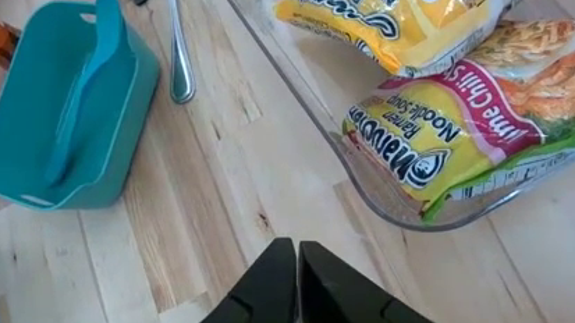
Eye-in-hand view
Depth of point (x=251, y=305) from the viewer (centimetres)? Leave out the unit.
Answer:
6.9
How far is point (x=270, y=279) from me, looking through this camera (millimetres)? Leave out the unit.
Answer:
79
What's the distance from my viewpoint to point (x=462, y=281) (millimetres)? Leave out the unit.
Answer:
266
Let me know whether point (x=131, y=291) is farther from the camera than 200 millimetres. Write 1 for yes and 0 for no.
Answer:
1
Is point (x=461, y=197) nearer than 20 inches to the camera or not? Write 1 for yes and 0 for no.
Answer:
1
